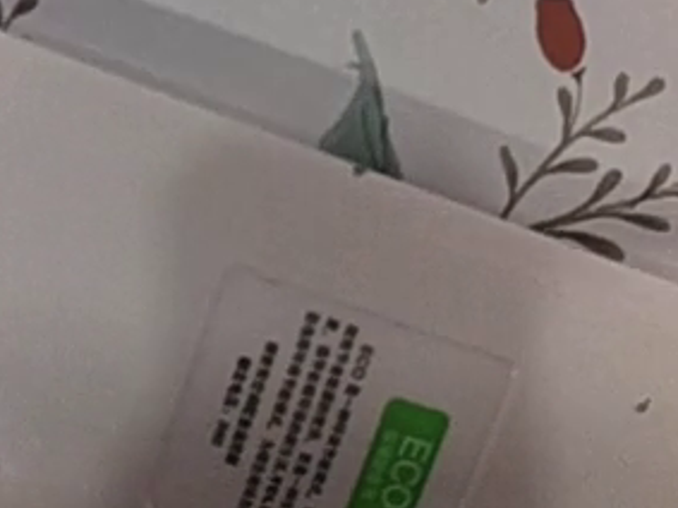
(1) Distance from the spot at column 286, row 351 to pixel column 559, row 121 in cm? A rough figure will do.
Solution: About 4cm
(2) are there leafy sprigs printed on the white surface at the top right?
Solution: yes, there are dark leafy sprigs printed there.
(3) Estimate depth: pixel column 245, row 439. In cm, please. A rough figure will do.
Solution: About 8cm
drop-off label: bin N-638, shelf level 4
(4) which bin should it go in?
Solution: it should go in bin N-638.
(5) What's the depth of pixel column 559, row 121 in this frame in cm? A rough figure will do.
Solution: About 10cm
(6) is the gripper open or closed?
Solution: you can't tell, since no gripper is visible in the photo.
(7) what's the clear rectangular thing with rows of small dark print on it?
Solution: it looks like a see-through sticker or label stuck on a pale surface.
(8) Is distance camera to the spot at column 286, row 351 smaller than 5cm? Return a boolean.
Solution: False
